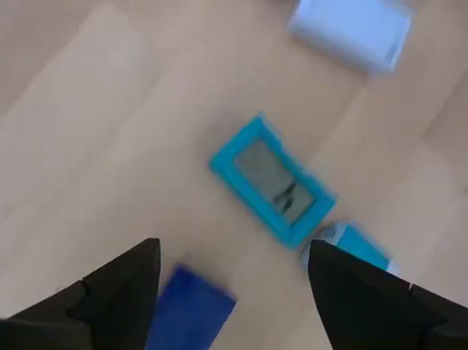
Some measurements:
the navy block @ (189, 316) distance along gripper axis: 3.8 centimeters
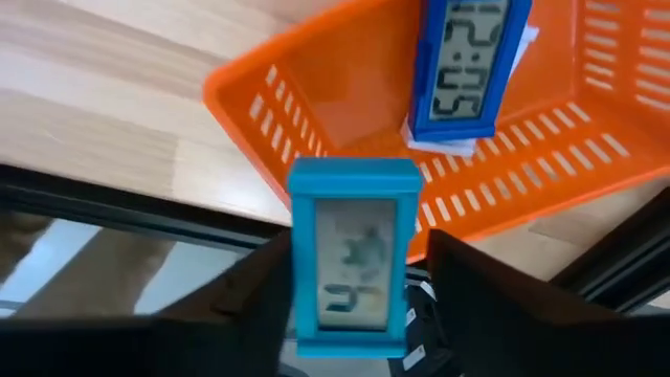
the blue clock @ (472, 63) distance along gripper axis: 4.9 centimeters
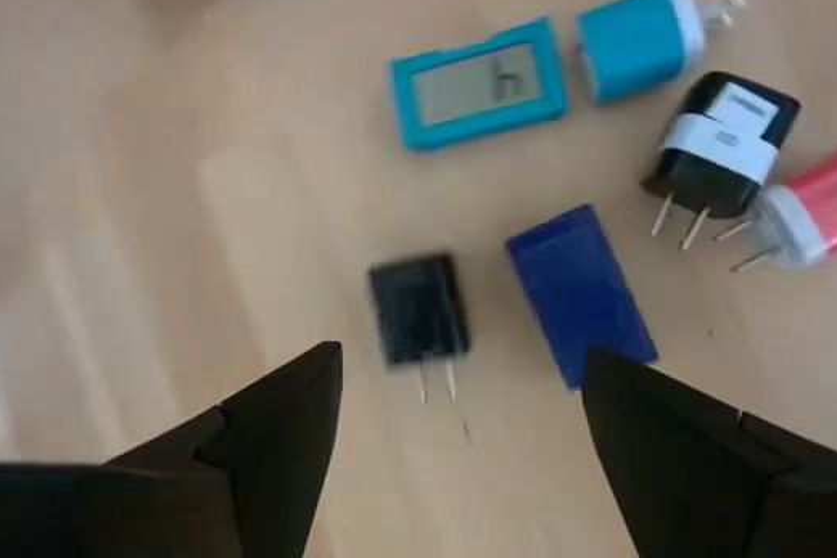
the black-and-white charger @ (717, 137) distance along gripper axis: 7.3 centimeters
